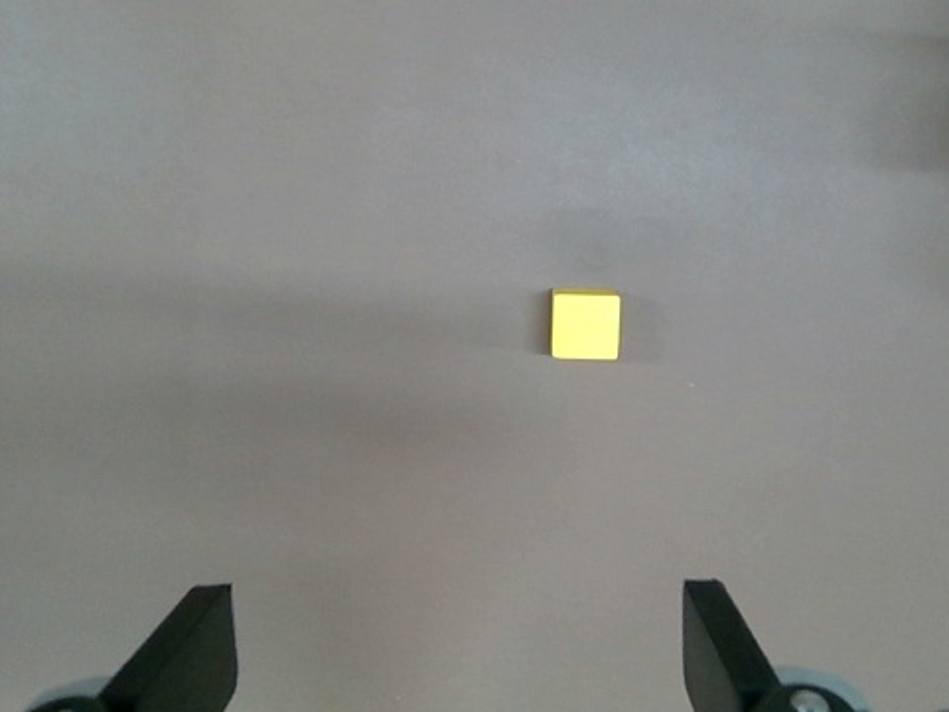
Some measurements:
Input: Would a 5 inches slot accommodate the block widthwise? Answer yes or no.
Output: yes
Input: From the camera, how far is the block?
Output: About 22.8 inches from the camera.
